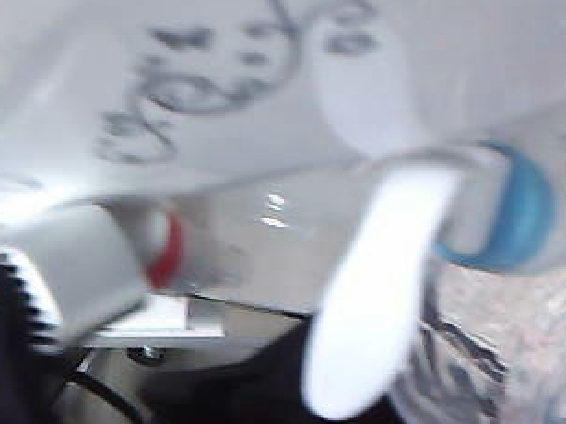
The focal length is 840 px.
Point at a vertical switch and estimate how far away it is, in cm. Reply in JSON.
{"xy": [375, 301], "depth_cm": 14.8}
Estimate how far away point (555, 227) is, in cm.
16.4
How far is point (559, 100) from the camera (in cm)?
11.4
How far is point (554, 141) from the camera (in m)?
0.165
